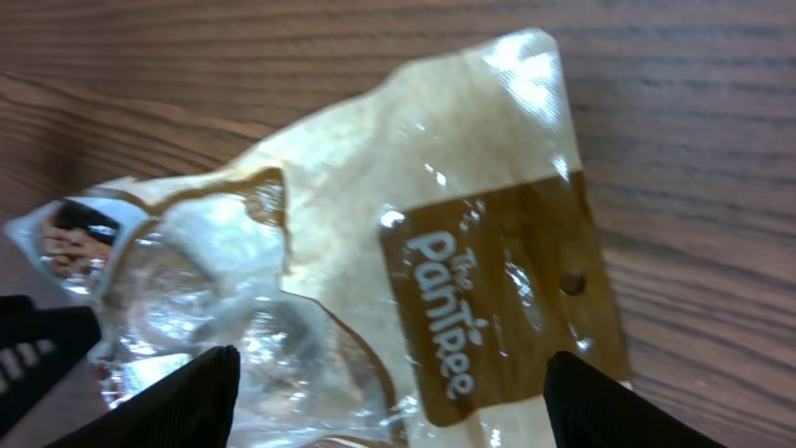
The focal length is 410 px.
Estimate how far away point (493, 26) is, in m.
0.125
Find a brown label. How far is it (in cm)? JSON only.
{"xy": [501, 290], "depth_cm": 13.3}
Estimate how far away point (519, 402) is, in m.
0.138
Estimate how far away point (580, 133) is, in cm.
12.2
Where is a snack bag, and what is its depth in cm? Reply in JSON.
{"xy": [377, 254], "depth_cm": 14.4}
